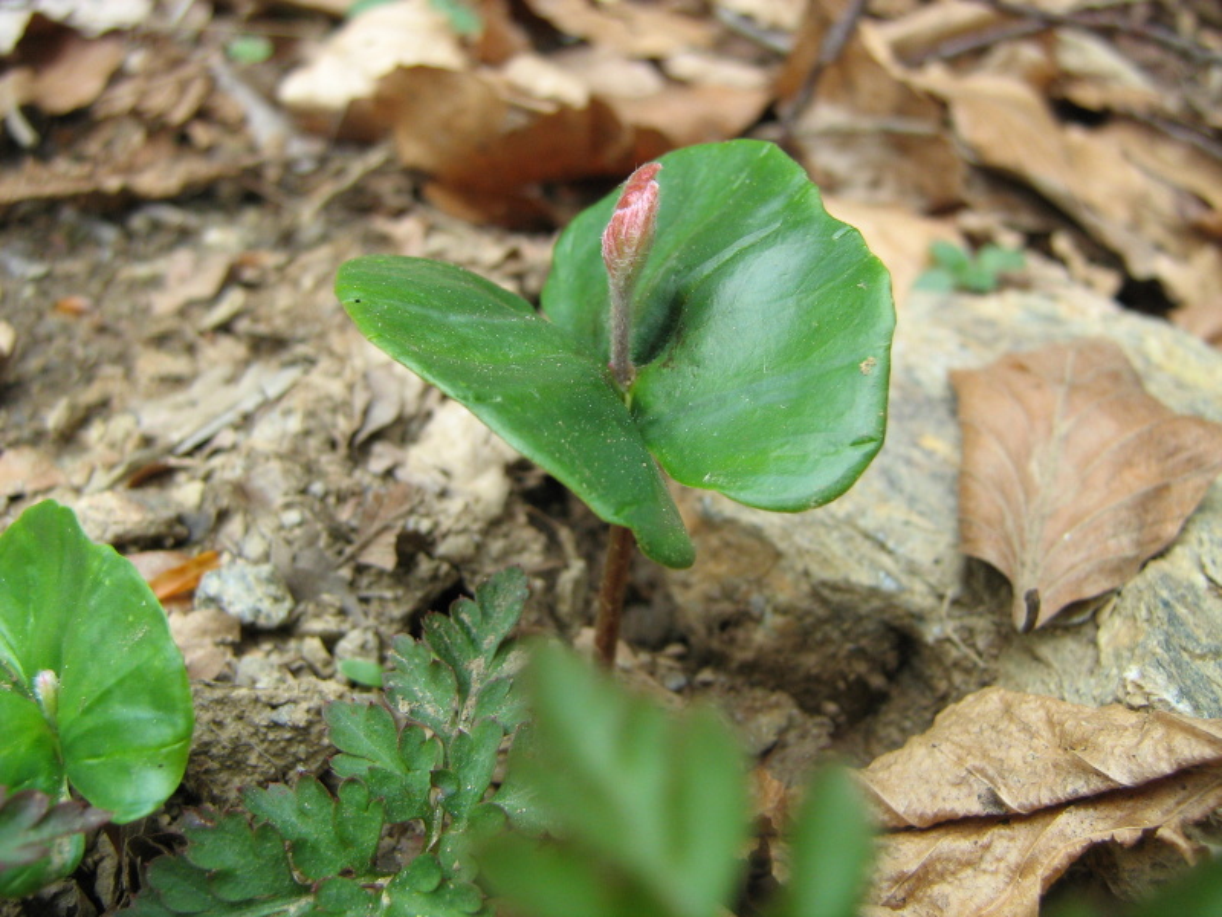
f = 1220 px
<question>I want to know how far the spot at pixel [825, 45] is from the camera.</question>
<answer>around 21.1 cm</answer>
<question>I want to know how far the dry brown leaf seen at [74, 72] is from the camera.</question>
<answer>around 18.7 cm</answer>
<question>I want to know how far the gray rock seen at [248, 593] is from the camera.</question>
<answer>around 12.2 cm</answer>
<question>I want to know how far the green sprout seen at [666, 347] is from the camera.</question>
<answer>around 10.7 cm</answer>
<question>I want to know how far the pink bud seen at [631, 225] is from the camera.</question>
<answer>around 9.8 cm</answer>
